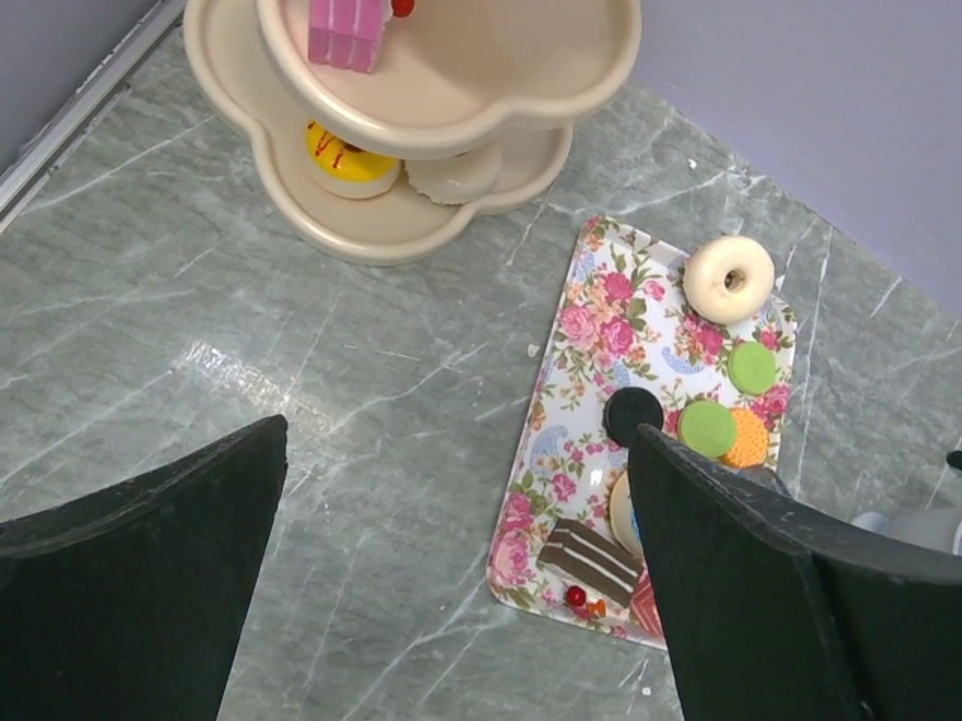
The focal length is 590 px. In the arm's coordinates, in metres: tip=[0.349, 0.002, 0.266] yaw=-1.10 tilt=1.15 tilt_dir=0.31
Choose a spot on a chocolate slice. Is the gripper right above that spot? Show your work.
Chocolate slice: pixel (582, 555)
Where the gripper would land: (341, 475)
Offset right in the picture ≈ 0.154 m
Offset up in the picture ≈ -0.048 m
Picture right, in the arm's axes = (cos(yaw), sin(yaw)) = (cos(-1.10), sin(-1.10)) = (0.454, -0.891)
Picture up, in the arm's axes = (-sin(yaw), cos(yaw)) = (0.891, 0.454)
Move = offset right × picture right + offset up × picture up = 0.154 × (0.454, -0.891) + (-0.048) × (0.891, 0.454) = (0.027, -0.159) m
Goal = tip + move = (0.349, 0.002) + (0.027, -0.159) = (0.376, -0.157) m
Length of the move = √(0.027² + (-0.159)²) = 0.161 m
Lined up (within 0.02 m)? 0.161 ≥ 0.02, so no
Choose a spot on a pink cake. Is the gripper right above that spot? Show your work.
Pink cake: pixel (346, 29)
Where the gripper would land: (341, 475)
Offset right in the picture ≈ -0.029 m
Offset up in the picture ≈ 0.194 m
Picture right, in the arm's axes = (cos(yaw), sin(yaw)) = (cos(-1.10), sin(-1.10)) = (0.454, -0.891)
Picture up, in the arm's axes = (-sin(yaw), cos(yaw)) = (0.891, 0.454)
Move = offset right × picture right + offset up × picture up = -0.029 × (0.454, -0.891) + 0.194 × (0.891, 0.454) = (0.160, 0.114) m
Goal = tip + move = (0.349, 0.002) + (0.160, 0.114) = (0.509, 0.116) m
Length of the move = √(0.160² + 0.114²) = 0.196 m
Lined up (within 0.02 m)? 0.196 ≥ 0.02, so no
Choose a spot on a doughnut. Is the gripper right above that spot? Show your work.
Doughnut: pixel (729, 277)
Where the gripper would land: (341, 475)
Offset right in the picture ≈ 0.294 m
Offset up in the picture ≈ 0.165 m
Picture right, in the arm's axes = (cos(yaw), sin(yaw)) = (cos(-1.10), sin(-1.10)) = (0.454, -0.891)
Picture up, in the arm's axes = (-sin(yaw), cos(yaw)) = (0.891, 0.454)
Move = offset right × picture right + offset up × picture up = 0.294 × (0.454, -0.891) + 0.165 × (0.891, 0.454) = (0.280, -0.187) m
Goal = tip + move = (0.349, 0.002) + (0.280, -0.187) = (0.629, -0.185) m
Length of the move = √(0.280² + (-0.187)²) = 0.337 m
Lined up (within 0.02 m)? 0.337 ≥ 0.02, so no
